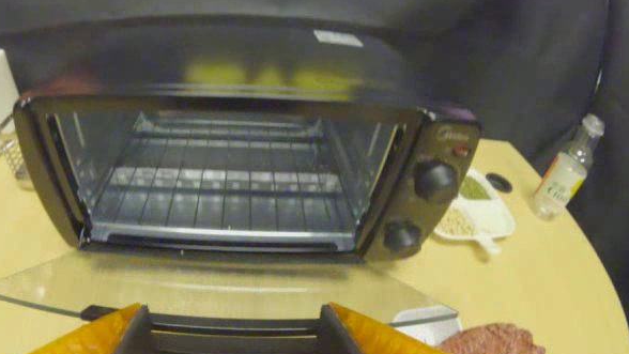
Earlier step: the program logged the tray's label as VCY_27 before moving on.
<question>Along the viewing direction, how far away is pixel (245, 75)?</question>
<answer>approx. 22.4 centimeters</answer>
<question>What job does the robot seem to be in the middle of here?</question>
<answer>Opening or closing an oven door</answer>
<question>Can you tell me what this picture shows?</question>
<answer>A black toaster oven with its glass door lowered sits on a pale yellow table, with a gripper at the door's edge and a divided white dish and a clear bottle off to the right.</answer>
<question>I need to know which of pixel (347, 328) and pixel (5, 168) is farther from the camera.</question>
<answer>pixel (5, 168)</answer>
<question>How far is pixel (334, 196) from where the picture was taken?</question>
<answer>approx. 37.1 centimeters</answer>
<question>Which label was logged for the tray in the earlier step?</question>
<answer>The tray's label was logged as VCY_27.</answer>
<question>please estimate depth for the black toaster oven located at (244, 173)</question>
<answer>approx. 38.4 centimeters</answer>
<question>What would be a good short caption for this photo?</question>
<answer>Gripper at an open toaster oven</answer>
